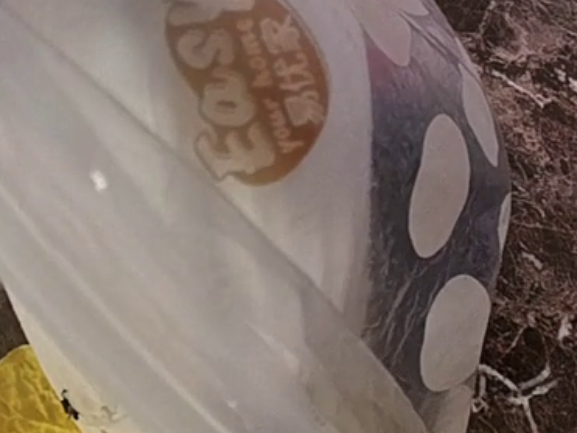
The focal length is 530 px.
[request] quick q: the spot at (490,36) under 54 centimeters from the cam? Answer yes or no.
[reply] yes
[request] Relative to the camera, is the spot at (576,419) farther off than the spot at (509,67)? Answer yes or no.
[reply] no
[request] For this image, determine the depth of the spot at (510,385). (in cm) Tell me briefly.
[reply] Looks like 28.0 centimeters.
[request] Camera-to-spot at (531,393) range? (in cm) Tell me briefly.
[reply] 27.9 centimeters or so.
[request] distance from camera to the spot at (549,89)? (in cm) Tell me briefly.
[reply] 32.7 centimeters from the camera.
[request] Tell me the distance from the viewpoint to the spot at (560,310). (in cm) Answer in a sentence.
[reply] It's 29.2 centimeters away.
